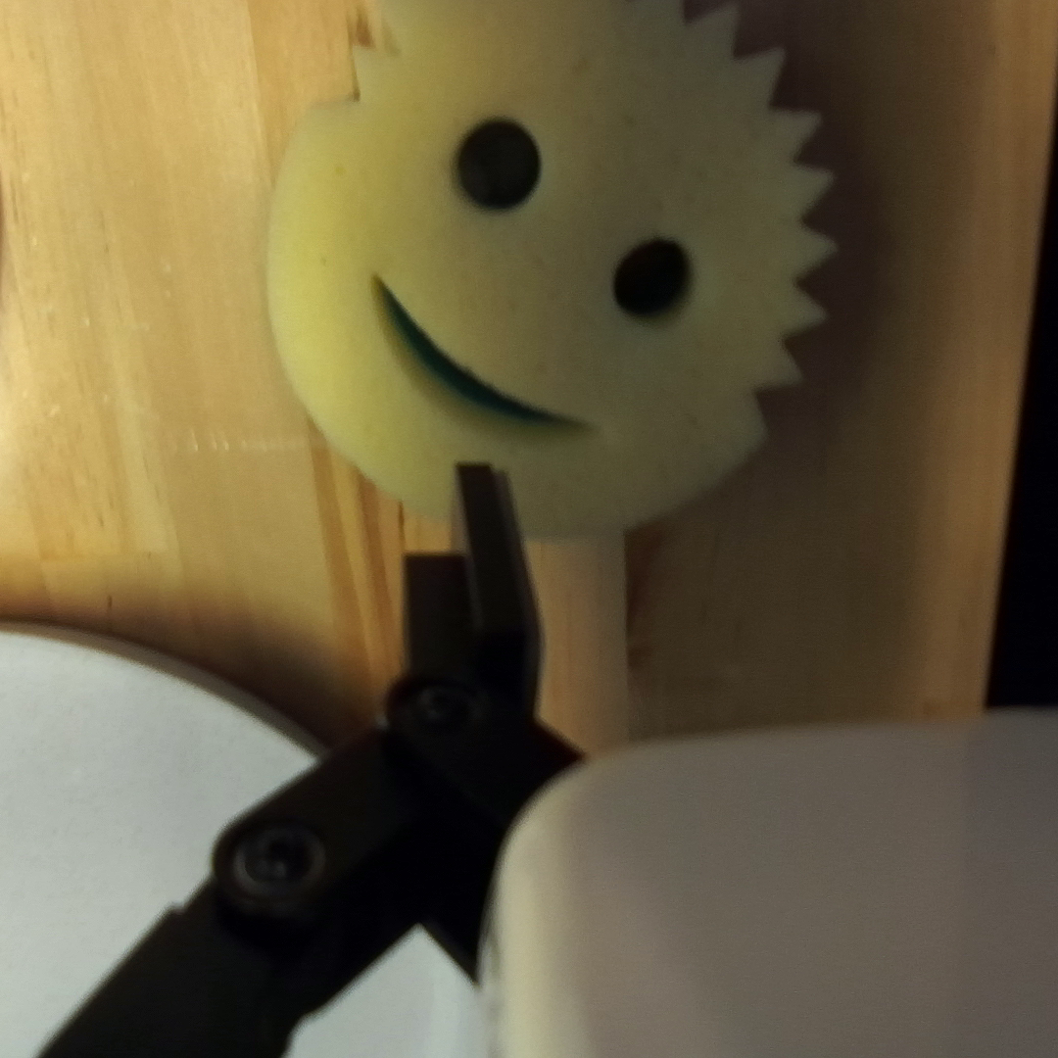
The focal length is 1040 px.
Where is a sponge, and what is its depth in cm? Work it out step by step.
Position in the image: (541, 295)
Opposite edges: (265, 269), (812, 269)
Span in the image = 812 − 265 = 547 px
Real span ≈ 9.8 cm
Depth = focal length × real span ÷ span in the image = 1040 × 9.8 ÷ 547 = 18.6 cm
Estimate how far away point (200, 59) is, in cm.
20.9
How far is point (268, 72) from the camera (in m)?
0.209
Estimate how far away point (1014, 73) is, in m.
0.197
